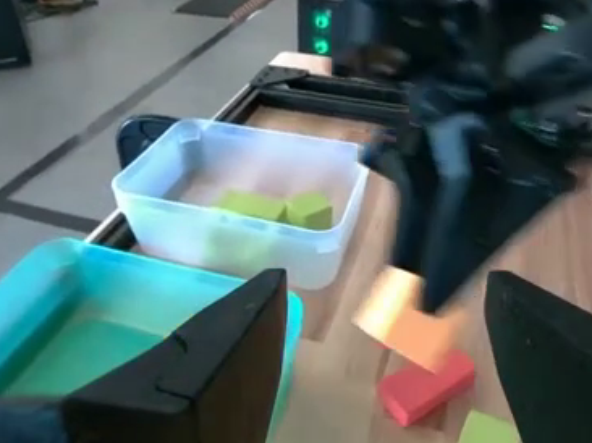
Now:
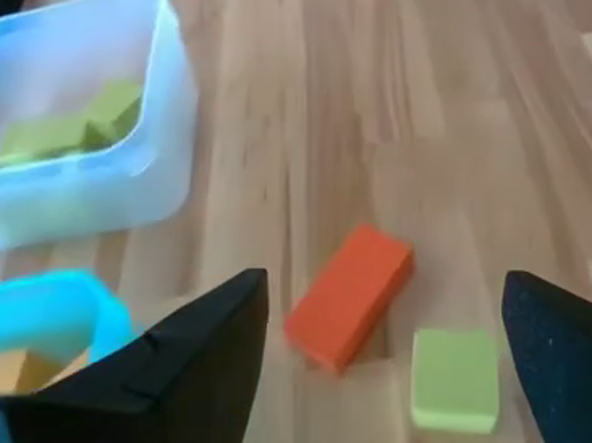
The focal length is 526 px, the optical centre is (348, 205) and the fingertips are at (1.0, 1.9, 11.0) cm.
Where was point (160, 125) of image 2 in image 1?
[344, 230]
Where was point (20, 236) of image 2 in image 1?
[217, 258]
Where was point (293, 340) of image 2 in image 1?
[385, 391]
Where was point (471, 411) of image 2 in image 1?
out of view
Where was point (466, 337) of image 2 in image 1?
[502, 425]
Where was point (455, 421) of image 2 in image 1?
out of view
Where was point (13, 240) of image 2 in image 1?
[212, 259]
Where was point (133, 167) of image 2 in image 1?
[320, 246]
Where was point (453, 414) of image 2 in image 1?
out of view
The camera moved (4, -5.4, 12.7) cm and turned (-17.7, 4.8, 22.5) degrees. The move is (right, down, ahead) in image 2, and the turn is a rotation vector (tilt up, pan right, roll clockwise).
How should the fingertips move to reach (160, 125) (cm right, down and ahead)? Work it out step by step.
Match in image 1: (344, 230)
Lens distortion: small
Without the rotation = (344, 230) rotated by (17.7, -4.8, -22.5) degrees = (277, 77)
Disparity in x = 277 - 160 = 117 px
Pixels from centre = 277 - 348 = -71 px
Depth = (focal length * move right - pixels from centre * move ahead) / disparity = (526 * 4 - (-71) * 12.7) / 117 = (2104 - (-901.7)) / 117 = 3005.7 / 117 = 25.7 cm
Right of the camera = (x - centre x) * depth / focal length = (160 - 348) * 25.7 / 526 = -9.2 cm
Down from the camera = (y - centre y) * depth / focal length = (125 - 205) * 25.7 / 526 = -3.9 cm
Offset = (right, down, depth) - fingertips = (-9.2, -3.9, 25.7) - (1.0, 1.9, 11.0) = (-10.2, -5.8, 14.7) cm
Between the fingers? no
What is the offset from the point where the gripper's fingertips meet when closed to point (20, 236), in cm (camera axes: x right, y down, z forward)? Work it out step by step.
Match in image 1: (217, 258)
Lens distortion: small
Without the rotation = (217, 258) rotated by (17.7, -4.8, -22.5) degrees = (169, 154)
Disparity in x = 169 - 20 = 149 px
Pixels from centre = 169 - 348 = -179 px
Depth = (focal length * move right - pixels from centre * move ahead) / disparity = (526 * 4 - (-179) * 12.7) / 149 = (2104 - (-2273.3)) / 149 = 4377.3 / 149 = 29.4 cm
Right of the camera ~ -18.6 cm
Down from the camera ~ 1.8 cm
Offset = (right, down, depth) - fingertips = (-18.6, 1.8, 29.4) - (1.0, 1.9, 11.0) = (-19.6, -0.1, 18.4) cm
Between the fingers? no
